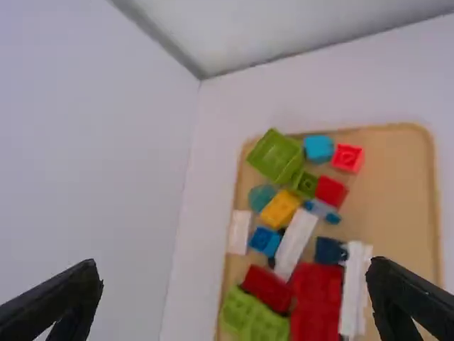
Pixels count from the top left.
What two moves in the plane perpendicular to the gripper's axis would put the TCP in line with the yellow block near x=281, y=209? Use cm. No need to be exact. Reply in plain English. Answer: It's 7 cm to the right and 14 cm down.
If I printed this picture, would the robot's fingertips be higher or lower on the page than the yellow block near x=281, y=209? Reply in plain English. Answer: The robot's fingertips are lower in the picture.
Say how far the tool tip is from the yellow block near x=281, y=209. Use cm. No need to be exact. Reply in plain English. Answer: My estimate: 30 cm.
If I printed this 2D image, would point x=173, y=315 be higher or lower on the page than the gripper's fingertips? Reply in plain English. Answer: Point x=173, y=315 is lower in the 2D image.
